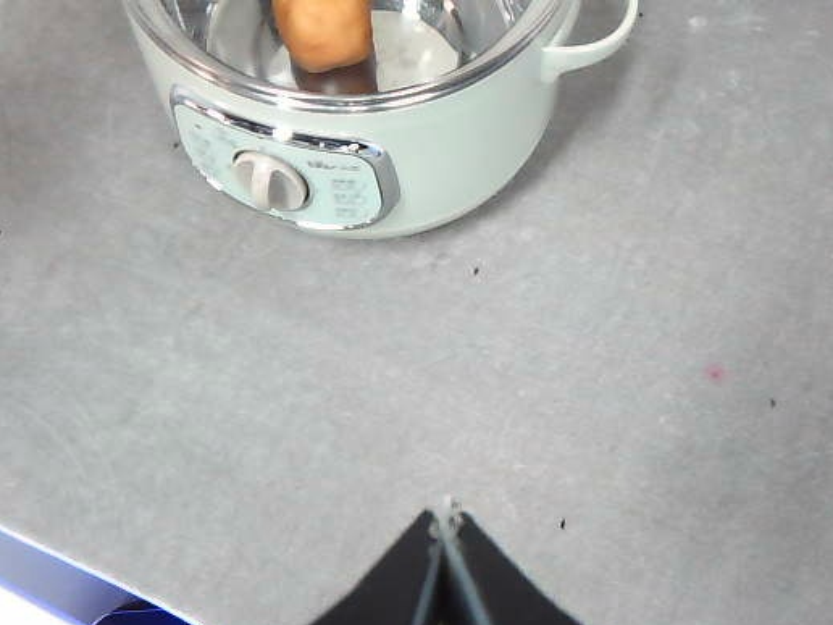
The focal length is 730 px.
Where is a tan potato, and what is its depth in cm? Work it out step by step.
Location: (328, 33)
Edges: (281, 36), (372, 36)
Apparent span = 372 − 281 = 91 px
True span ≈ 5.0 cm
Distance = focal length × true span / apparent span = 730 × 5.0 / 91 = 40.1 cm
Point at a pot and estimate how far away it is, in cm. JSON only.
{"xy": [389, 146], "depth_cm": 35.6}
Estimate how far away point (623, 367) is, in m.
0.443
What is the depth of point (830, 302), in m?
0.460
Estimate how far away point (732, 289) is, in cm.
46.1
